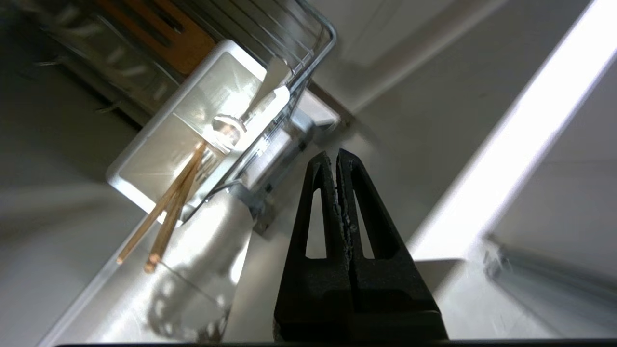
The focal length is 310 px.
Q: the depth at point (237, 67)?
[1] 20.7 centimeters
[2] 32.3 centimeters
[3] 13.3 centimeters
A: 2
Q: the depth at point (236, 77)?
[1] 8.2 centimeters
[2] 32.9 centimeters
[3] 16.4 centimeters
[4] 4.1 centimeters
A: 2
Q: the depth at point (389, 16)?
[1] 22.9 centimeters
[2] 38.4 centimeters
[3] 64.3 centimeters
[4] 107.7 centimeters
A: 2
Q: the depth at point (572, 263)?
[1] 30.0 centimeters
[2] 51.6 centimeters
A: 1
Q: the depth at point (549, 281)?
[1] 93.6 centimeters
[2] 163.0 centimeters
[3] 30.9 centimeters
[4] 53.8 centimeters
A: 3
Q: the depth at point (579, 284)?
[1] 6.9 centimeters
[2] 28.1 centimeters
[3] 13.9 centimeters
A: 2
